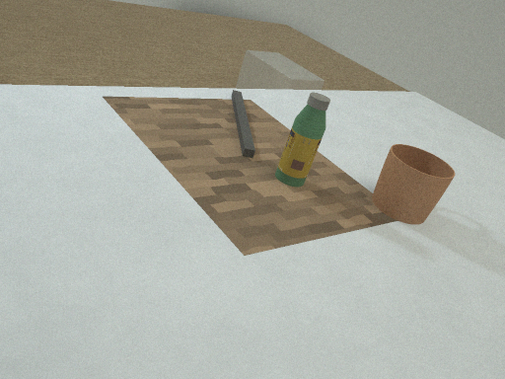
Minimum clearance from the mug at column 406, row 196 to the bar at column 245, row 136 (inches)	7.5
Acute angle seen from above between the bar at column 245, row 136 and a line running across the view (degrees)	84
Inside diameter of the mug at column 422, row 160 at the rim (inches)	3.7
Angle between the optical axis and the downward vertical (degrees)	62
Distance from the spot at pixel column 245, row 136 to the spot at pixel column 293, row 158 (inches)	4.8
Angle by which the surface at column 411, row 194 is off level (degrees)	86
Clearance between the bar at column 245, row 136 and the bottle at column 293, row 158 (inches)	1.8
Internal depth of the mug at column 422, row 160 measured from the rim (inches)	3.1
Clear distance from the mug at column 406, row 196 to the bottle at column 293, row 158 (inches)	4.1
